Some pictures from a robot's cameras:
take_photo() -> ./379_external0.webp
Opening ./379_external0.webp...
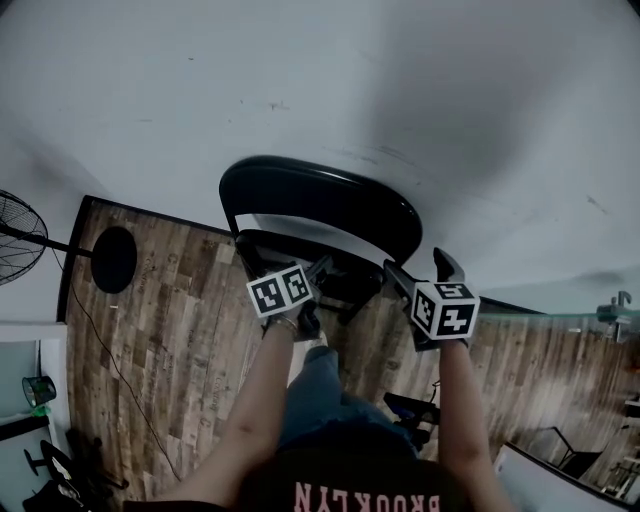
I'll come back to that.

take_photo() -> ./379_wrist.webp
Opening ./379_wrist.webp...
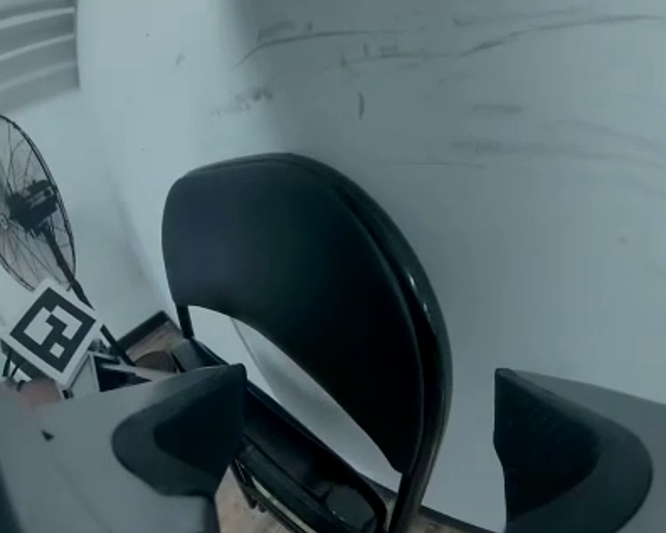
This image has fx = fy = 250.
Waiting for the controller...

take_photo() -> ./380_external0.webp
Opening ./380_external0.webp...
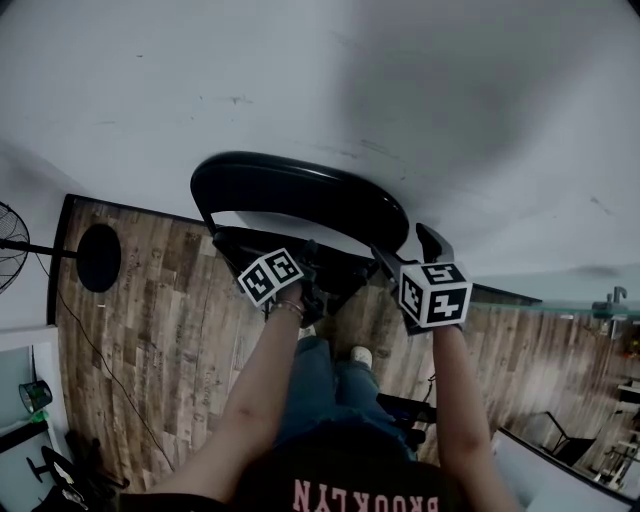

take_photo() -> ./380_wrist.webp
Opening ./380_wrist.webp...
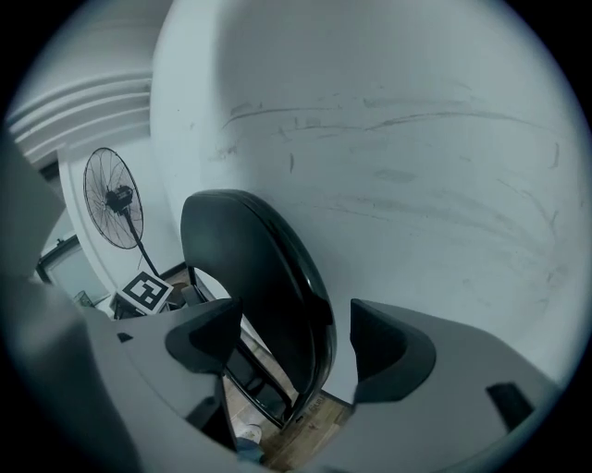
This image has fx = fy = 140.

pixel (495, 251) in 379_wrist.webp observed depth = 11.9 centimetres
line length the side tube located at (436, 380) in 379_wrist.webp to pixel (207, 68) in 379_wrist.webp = 31.0 centimetres
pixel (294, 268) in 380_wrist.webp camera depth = 10.2 centimetres
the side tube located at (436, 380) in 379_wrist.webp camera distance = 12.5 centimetres
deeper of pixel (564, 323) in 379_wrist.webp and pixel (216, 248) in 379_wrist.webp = Pixel (216, 248) in 379_wrist.webp
